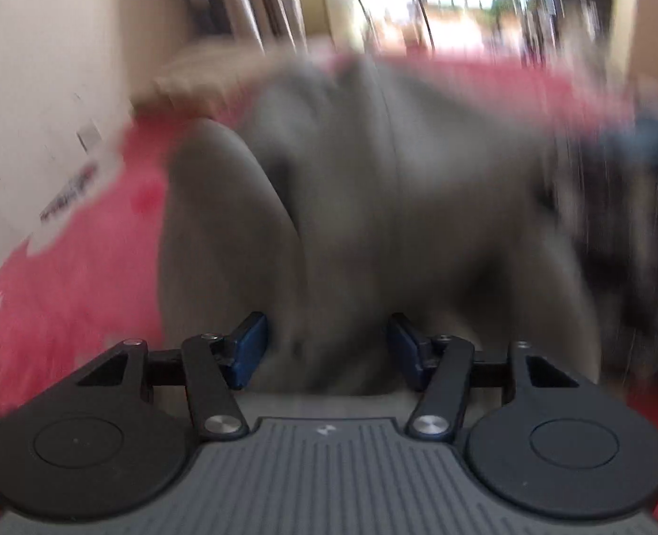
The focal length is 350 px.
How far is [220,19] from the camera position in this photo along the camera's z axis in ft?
3.73

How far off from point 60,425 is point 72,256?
1.223ft

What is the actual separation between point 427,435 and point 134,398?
0.193 feet

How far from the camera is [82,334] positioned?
0.25 meters

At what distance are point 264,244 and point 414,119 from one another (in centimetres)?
8.8

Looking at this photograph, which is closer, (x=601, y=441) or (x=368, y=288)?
(x=601, y=441)

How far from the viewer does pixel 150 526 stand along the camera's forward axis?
0.04m

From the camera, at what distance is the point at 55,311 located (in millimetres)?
277

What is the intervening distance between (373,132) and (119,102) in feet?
4.29

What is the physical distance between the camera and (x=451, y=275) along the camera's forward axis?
143mm

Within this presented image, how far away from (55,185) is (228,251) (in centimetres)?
119.3

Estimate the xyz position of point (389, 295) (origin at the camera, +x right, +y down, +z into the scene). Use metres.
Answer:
(0.023, 0.010, 0.130)

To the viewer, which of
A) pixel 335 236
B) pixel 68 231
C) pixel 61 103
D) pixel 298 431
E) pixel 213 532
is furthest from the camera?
pixel 61 103

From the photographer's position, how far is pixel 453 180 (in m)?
0.14

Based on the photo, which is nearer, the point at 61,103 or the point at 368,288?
the point at 368,288

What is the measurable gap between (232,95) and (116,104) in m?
0.96

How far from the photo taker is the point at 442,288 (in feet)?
0.46

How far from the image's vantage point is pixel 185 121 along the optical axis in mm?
438

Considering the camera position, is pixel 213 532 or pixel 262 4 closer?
pixel 213 532

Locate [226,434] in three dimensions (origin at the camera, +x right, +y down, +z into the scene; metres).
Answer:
(-0.019, 0.030, 0.057)

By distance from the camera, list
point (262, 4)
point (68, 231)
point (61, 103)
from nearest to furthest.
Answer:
point (68, 231) → point (61, 103) → point (262, 4)

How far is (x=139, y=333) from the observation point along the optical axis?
244 mm

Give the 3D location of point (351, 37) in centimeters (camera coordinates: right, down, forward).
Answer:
(12.6, -124.6, 161.8)
